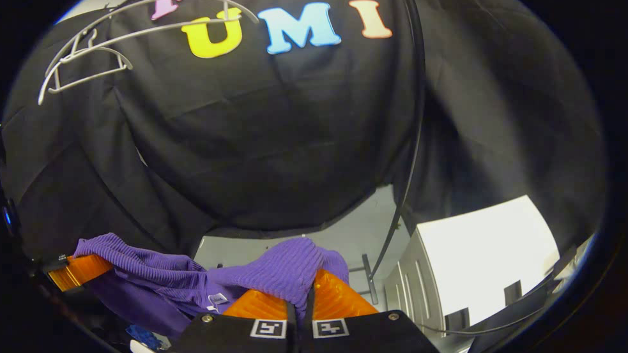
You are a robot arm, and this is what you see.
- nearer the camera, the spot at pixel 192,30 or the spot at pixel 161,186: spot at pixel 192,30
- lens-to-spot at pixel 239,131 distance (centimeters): 97.3
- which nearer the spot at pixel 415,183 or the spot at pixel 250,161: spot at pixel 250,161
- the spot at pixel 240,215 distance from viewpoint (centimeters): 123.0
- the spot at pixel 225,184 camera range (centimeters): 109.9
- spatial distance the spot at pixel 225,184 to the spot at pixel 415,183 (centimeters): 120.0
